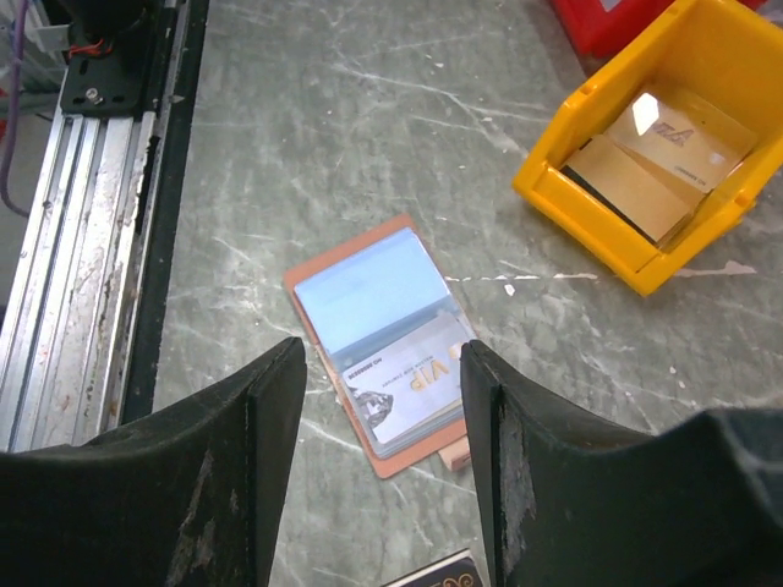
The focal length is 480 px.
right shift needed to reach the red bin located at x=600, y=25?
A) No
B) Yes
B
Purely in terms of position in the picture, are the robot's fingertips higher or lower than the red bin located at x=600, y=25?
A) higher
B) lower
B
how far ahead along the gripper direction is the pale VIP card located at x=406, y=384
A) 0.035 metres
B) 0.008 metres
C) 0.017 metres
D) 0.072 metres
D
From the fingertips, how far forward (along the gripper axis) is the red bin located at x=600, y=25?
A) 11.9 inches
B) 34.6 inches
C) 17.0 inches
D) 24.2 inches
A
